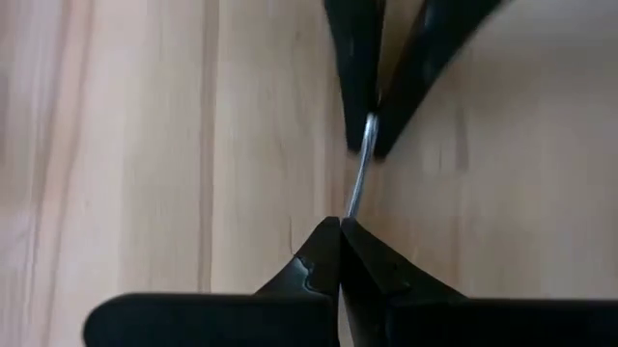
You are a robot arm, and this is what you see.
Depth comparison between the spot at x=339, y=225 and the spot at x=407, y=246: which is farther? I think the spot at x=407, y=246.
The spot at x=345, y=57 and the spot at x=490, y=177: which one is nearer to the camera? Going with the spot at x=345, y=57.
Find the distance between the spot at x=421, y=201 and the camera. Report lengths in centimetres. About 12.4 centimetres.
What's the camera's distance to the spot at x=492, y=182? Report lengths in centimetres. 12.1 centimetres or so.
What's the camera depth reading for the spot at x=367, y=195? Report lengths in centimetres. Around 12.7 centimetres.
